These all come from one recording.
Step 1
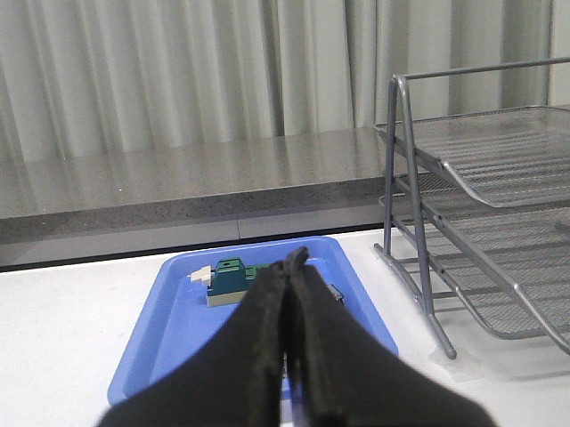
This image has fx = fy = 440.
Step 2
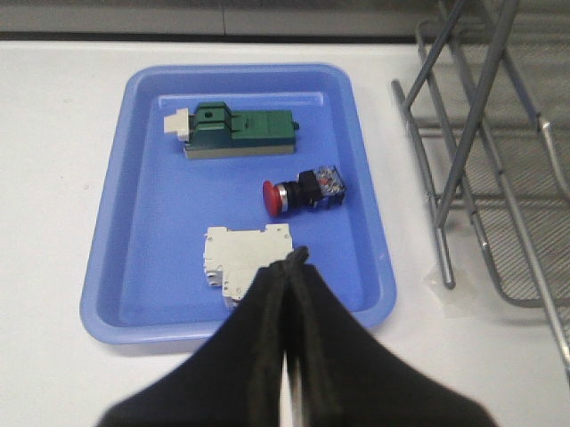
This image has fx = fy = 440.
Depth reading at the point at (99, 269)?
0.37 metres.
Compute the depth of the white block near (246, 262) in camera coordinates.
0.37 metres.
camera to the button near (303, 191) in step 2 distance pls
0.43 metres.
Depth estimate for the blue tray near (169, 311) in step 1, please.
0.56 metres.
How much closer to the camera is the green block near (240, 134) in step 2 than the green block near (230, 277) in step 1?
0.10 metres.
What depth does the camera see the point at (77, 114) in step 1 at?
1.27 metres.
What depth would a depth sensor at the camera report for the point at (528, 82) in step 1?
1.31 metres.
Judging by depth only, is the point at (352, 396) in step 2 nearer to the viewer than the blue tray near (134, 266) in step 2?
Yes.
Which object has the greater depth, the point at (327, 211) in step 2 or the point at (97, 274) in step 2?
The point at (327, 211) in step 2.
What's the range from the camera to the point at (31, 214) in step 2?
0.44 metres.
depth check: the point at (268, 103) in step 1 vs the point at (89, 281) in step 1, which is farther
The point at (268, 103) in step 1.
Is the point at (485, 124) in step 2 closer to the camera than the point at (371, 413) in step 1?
No.
